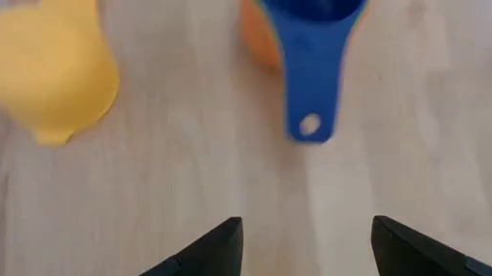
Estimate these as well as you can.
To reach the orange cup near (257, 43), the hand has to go left.
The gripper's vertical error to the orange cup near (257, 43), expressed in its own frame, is 6.5cm up.
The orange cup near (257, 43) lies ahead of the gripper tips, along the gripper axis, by 12.9cm.
